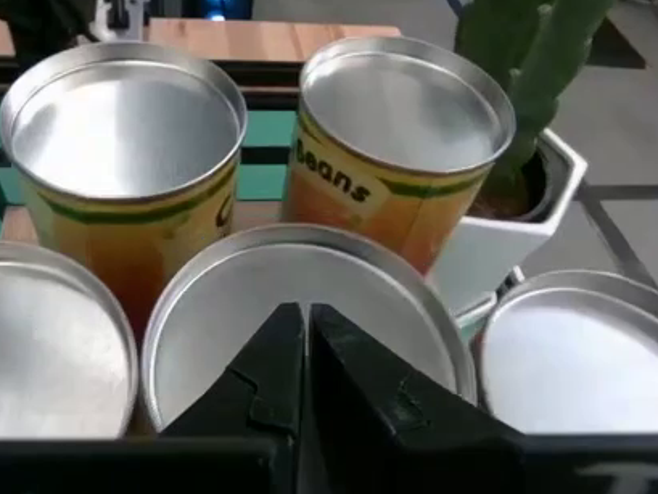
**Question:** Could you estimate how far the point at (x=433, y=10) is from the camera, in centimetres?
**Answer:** 254.7

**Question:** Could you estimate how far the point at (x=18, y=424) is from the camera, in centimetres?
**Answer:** 9.0

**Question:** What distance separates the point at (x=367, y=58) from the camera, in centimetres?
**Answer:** 17.7

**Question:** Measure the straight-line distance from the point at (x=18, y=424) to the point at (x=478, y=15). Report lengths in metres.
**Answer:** 0.256

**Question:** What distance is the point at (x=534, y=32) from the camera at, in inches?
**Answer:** 9.8

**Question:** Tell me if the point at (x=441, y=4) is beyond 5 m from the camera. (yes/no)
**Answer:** no

